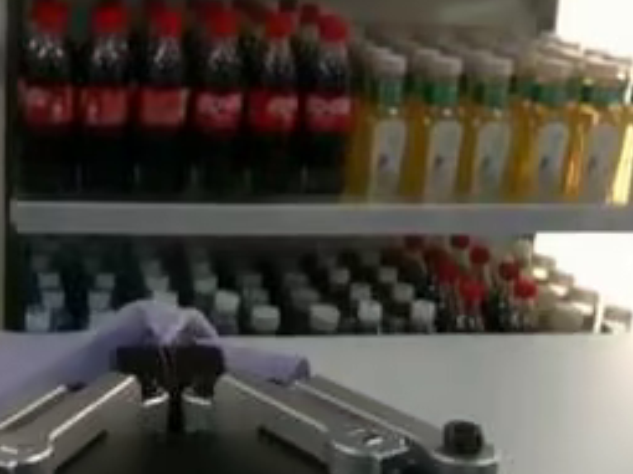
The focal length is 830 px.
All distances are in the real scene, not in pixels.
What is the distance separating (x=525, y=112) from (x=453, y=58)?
122mm

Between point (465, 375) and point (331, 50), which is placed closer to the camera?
point (465, 375)

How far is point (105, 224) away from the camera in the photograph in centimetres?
98.1

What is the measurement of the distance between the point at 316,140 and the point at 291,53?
4.53 inches

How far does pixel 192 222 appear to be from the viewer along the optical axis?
1015mm

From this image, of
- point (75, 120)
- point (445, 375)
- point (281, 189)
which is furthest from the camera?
point (281, 189)

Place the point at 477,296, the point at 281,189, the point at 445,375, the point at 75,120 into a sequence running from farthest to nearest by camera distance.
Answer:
the point at 477,296 → the point at 281,189 → the point at 75,120 → the point at 445,375

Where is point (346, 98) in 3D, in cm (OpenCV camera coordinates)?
(3.4, -17.5, 105.2)

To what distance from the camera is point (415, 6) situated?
1.42 meters

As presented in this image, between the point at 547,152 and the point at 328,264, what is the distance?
0.35m

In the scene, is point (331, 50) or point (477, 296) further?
point (477, 296)

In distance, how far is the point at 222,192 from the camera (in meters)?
1.05

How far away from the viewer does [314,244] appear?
4.428ft

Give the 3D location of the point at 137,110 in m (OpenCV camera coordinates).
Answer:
(-0.220, -0.156, 0.991)

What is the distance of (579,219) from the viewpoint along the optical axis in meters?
1.18

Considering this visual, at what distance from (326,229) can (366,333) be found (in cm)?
15.5

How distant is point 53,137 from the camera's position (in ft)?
3.14

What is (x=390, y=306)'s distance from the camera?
1.19 metres

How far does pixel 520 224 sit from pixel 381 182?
7.62 inches

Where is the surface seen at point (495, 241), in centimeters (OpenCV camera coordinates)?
(27.5, 0.5, 140.0)

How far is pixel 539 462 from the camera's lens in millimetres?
424

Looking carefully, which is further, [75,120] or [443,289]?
[443,289]

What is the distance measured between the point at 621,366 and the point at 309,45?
2.019 ft
